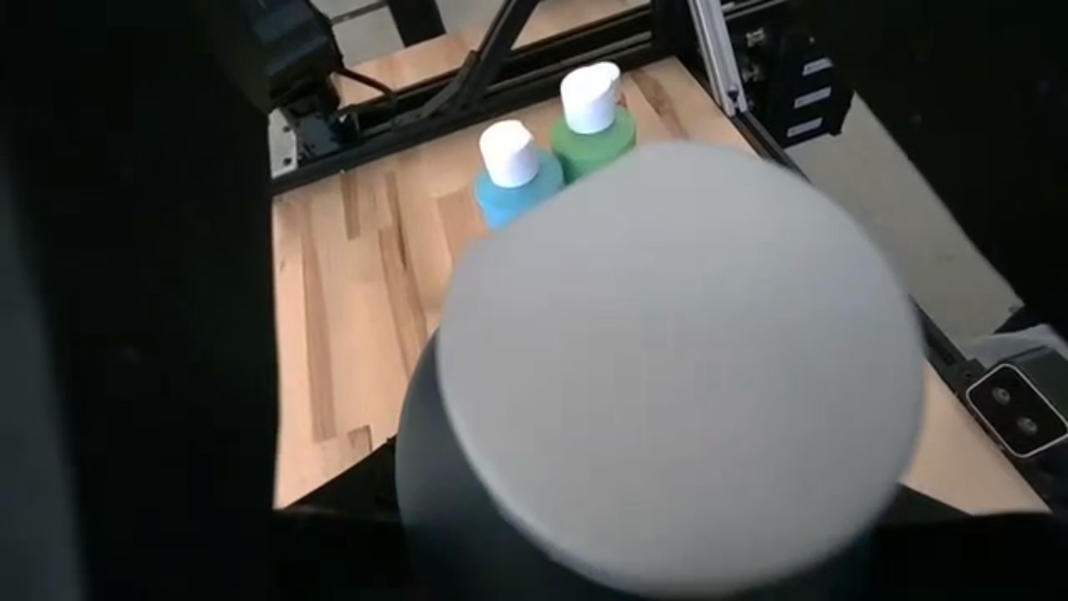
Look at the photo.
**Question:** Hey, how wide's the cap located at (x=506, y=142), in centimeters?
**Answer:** Roughly 3 centimeters

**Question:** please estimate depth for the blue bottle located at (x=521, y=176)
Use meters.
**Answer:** Roughly 0.28 meters

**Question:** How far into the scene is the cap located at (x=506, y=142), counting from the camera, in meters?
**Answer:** Roughly 0.29 meters

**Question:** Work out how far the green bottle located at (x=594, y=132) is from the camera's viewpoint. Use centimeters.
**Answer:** Roughly 31 centimeters

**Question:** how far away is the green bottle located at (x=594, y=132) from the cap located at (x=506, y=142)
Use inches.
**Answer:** Roughly 2 inches

